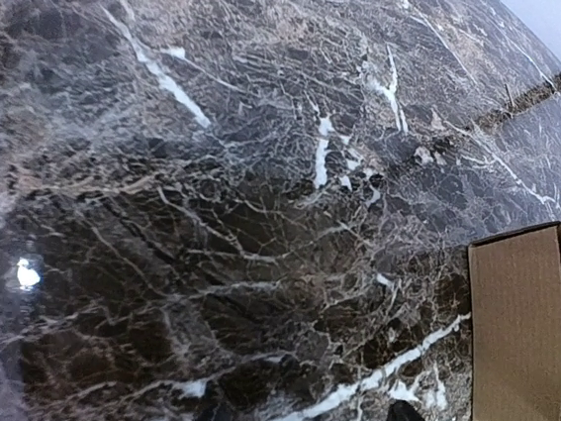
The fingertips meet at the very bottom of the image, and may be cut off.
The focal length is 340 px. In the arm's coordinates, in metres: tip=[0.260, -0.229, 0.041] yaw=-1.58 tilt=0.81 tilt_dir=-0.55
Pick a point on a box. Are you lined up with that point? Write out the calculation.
Box: at (551, 281)
Going straight down, the gripper lands at: (272, 400)
Gap right in the picture ~ 0.118 m
Gap up in the picture ~ 0.041 m
Picture right, in the arm's axes = (cos(yaw), sin(yaw)) = (cos(-1.58), sin(-1.58)) = (-0.009, -1.000)
Picture up, in the arm's axes = (-sin(yaw), cos(yaw)) = (1.000, -0.009)
Move = gap right * picture right + gap up * picture up = 0.118 * (-0.009, -1.000) + 0.041 * (1.000, -0.009) = (0.040, -0.118) m
New position = tip + move = (0.260, -0.229) + (0.040, -0.118) = (0.300, -0.347) m
Length of the move = sqrt(0.040**2 + (-0.118)**2) = 0.125 m
Lined up (within 0.02 m)? 0.125 >= 0.02, so no
